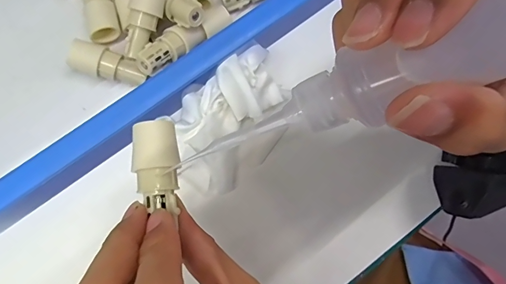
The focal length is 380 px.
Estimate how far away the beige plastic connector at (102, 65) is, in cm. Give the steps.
Edge pixels: (67, 57), (147, 76)
Physical size ≈ 5.8 cm
Apparent size = √((147 − 67)² + (76 − 57)²) = 82 px
Distance from the camera = focal length × physical size / apparent size = 380 × 5.8 / 82 = 26.9 cm
